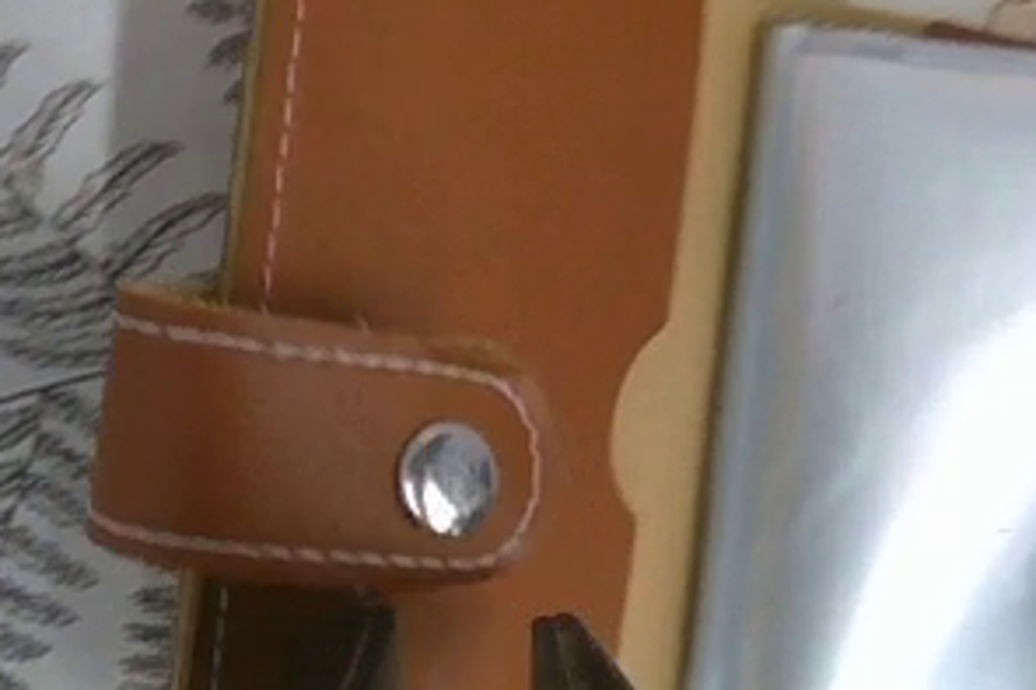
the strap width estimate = 2.3 cm
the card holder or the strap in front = the strap
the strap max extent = 3.9 cm
